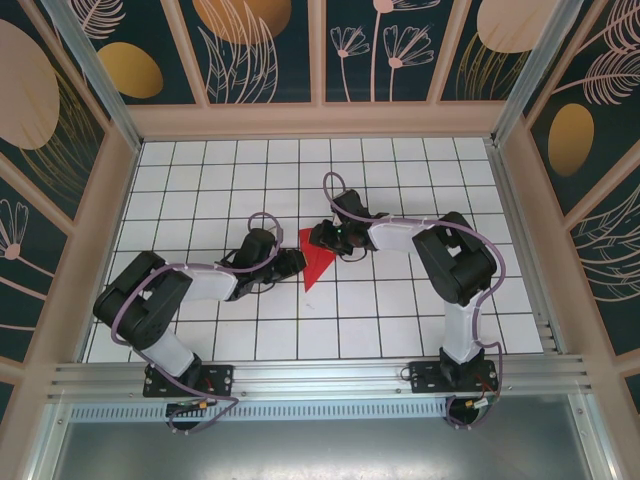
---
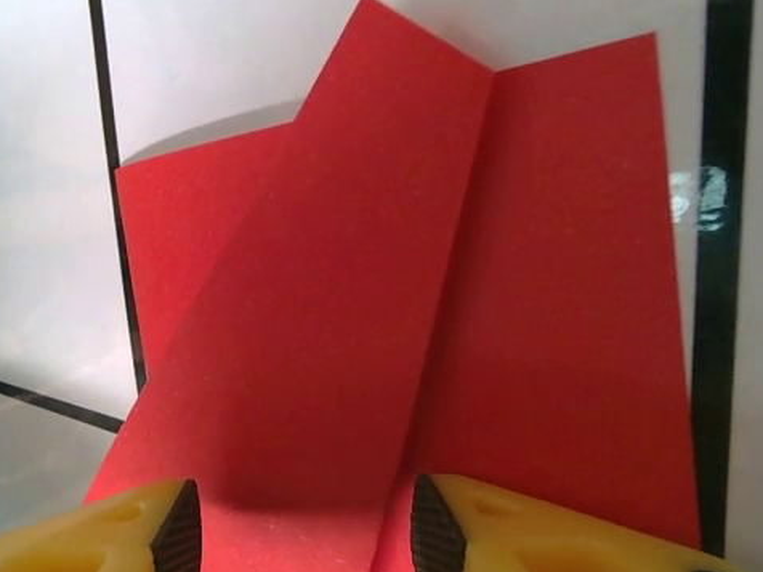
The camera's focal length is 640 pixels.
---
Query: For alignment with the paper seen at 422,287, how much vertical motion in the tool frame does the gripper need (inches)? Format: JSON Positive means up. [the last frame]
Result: {"up_in": 1.3}
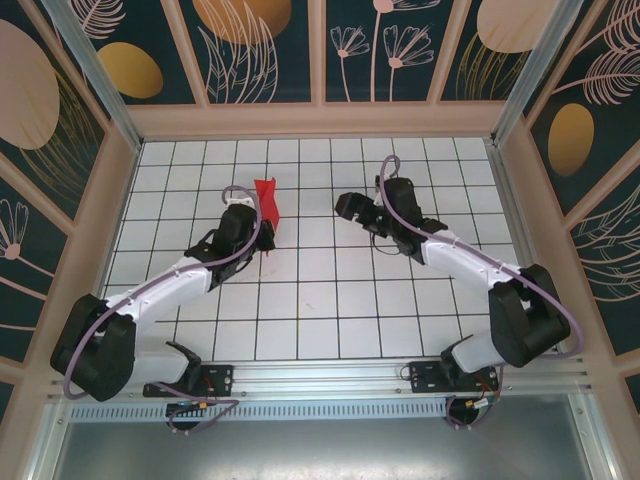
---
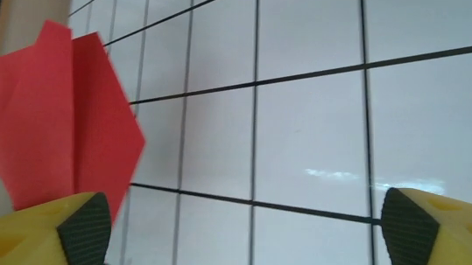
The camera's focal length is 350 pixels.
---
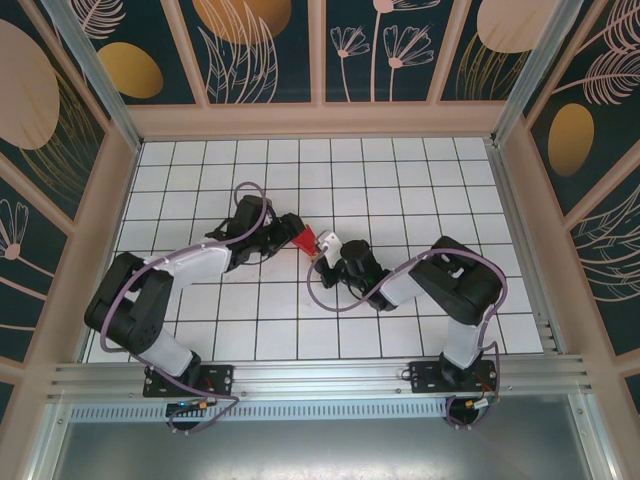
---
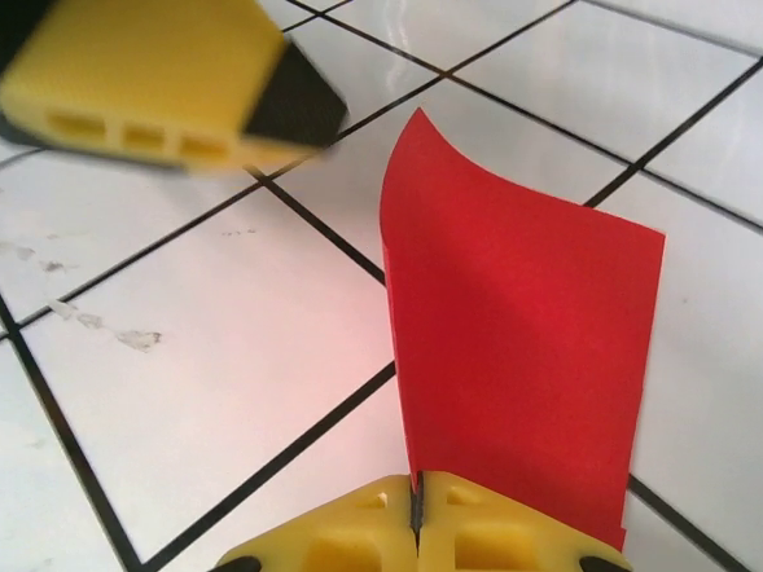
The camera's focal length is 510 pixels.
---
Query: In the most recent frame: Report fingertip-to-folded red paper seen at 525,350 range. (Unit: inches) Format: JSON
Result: {"result_in": 2.5}
